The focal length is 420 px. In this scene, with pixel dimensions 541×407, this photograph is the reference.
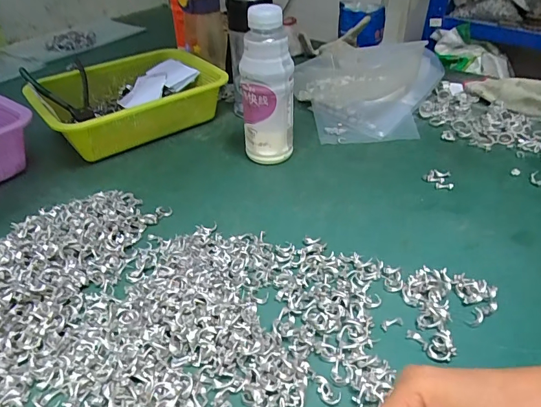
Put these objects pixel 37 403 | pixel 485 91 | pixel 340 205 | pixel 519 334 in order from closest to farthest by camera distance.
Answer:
1. pixel 37 403
2. pixel 519 334
3. pixel 340 205
4. pixel 485 91

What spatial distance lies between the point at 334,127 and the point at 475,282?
334 millimetres

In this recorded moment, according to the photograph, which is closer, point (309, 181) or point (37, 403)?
point (37, 403)

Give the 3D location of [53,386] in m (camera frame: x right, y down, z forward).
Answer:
(-0.168, 0.142, 0.322)

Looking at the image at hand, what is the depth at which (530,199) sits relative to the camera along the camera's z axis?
50.9 centimetres

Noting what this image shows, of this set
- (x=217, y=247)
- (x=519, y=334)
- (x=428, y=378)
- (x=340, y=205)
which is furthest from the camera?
(x=340, y=205)

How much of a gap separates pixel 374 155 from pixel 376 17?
1.60 metres

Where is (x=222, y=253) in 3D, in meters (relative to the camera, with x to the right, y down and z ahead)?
(-0.050, 0.052, 0.430)

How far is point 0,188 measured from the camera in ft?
1.76

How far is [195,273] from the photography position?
0.40 meters

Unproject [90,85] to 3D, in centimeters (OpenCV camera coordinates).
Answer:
(-28.5, -18.6, 65.9)

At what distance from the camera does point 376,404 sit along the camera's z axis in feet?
1.01

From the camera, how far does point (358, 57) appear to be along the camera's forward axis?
81.9cm

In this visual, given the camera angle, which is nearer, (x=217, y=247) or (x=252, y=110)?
(x=217, y=247)

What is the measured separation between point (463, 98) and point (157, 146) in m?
0.53

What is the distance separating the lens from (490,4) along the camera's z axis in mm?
1691

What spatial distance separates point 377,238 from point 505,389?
0.26m

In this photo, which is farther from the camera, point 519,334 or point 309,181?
point 309,181

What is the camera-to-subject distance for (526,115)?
0.66 meters

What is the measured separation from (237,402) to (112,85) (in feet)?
1.81

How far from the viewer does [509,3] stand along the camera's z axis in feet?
5.52

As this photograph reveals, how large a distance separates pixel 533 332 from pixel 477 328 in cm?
4.7

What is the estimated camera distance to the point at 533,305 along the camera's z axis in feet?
1.25
